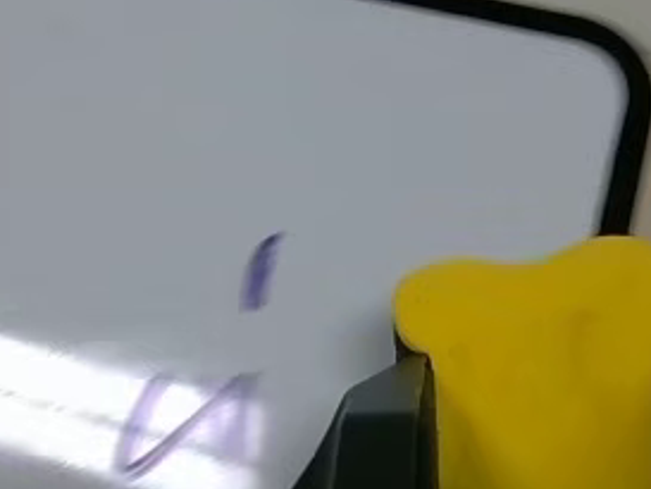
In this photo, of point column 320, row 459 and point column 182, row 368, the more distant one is point column 182, row 368.
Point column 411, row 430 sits seventy-nine millimetres from the camera.
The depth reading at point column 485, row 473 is ninety-three millimetres.
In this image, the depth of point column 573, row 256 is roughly one hundred seven millimetres.
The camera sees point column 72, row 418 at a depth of one hundred twenty-nine millimetres.
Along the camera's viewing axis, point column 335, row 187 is one hundred thirty-four millimetres out.
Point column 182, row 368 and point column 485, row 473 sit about fifty-one millimetres from each other.
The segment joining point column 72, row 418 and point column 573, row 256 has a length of sixty-nine millimetres.
